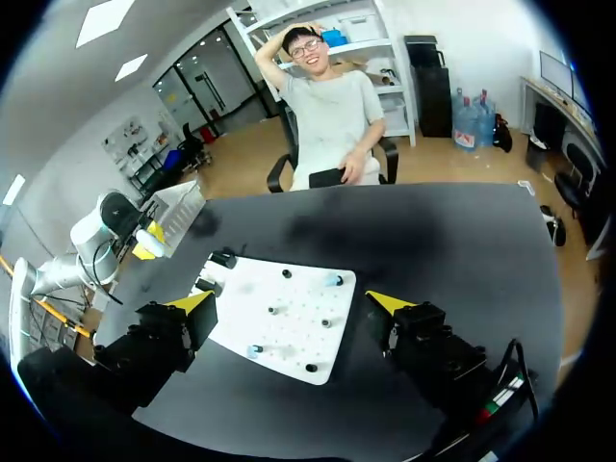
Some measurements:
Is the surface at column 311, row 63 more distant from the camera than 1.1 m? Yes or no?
No

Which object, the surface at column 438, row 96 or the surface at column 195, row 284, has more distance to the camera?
The surface at column 438, row 96

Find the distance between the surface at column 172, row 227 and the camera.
0.487 m

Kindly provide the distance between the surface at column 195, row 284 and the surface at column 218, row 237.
0.145 m

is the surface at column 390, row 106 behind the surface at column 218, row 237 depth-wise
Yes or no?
Yes

